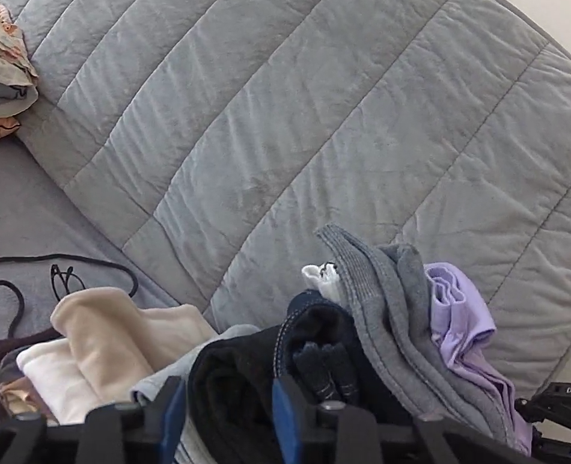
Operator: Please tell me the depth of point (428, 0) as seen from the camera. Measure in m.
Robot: I'd estimate 0.538 m.
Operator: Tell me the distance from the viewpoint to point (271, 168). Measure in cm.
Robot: Depth: 55.7 cm.
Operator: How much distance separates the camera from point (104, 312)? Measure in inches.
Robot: Around 13.1 in.
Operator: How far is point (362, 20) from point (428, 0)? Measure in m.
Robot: I'd say 0.101 m.
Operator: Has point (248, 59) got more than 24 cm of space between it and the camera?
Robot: yes
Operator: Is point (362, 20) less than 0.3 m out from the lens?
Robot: no
